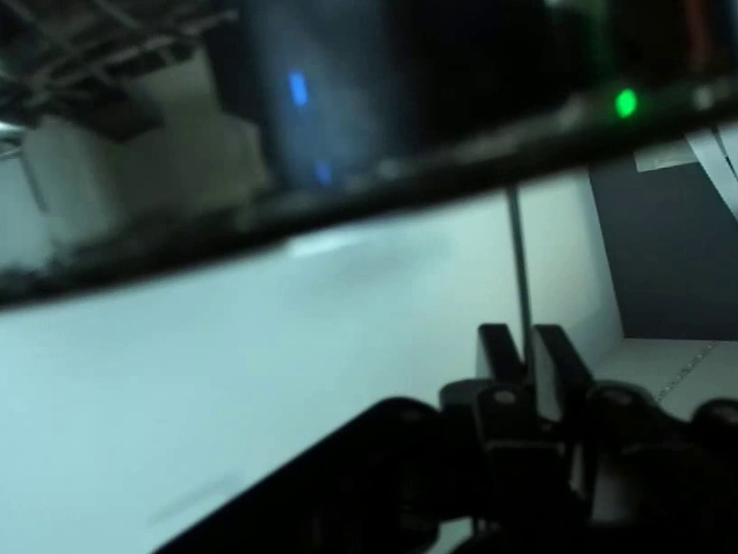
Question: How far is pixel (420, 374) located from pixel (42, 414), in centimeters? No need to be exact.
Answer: 38

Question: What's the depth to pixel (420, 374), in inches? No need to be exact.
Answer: 29

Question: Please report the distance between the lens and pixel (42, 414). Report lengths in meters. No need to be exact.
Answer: 0.48

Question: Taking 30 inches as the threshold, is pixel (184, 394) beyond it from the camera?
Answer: No

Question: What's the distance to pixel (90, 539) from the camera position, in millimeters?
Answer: 502

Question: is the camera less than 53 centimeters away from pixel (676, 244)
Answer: No

